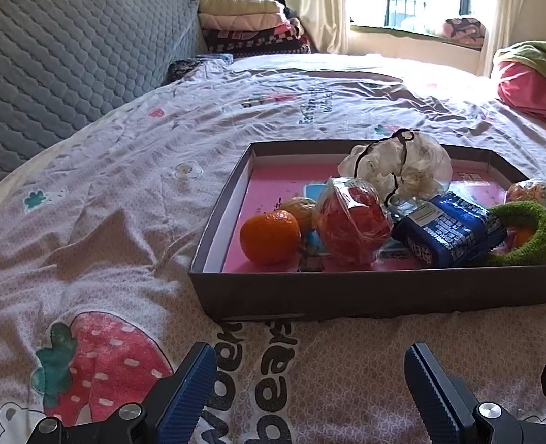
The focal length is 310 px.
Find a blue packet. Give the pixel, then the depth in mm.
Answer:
[451,229], 176 mm

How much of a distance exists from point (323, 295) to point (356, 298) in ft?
0.061

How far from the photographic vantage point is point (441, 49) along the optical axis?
2.285 meters

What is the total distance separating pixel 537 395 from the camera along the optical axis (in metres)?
0.106

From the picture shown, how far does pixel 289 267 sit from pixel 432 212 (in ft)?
0.350

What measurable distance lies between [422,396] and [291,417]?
0.073 meters

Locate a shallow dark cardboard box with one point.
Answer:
(395, 295)

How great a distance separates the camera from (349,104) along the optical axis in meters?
0.573

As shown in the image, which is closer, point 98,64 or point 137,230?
point 137,230

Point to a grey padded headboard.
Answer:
(14, 69)

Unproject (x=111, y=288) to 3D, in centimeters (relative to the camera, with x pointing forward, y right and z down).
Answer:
(20.6, -12.0, 4.4)

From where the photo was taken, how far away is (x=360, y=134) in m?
0.446

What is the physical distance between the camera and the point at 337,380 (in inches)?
5.47

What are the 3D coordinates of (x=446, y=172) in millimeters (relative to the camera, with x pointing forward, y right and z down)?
(220, 136, -43)

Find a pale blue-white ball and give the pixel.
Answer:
(545, 201)

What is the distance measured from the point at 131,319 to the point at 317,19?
265.5 cm

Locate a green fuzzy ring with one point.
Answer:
(539, 237)

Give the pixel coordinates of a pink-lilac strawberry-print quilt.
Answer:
(116, 247)

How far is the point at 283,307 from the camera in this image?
17.4cm

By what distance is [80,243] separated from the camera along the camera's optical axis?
10.16 inches

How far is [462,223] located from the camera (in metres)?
0.174

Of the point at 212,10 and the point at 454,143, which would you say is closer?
the point at 454,143

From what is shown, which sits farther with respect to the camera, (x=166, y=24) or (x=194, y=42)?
(x=194, y=42)
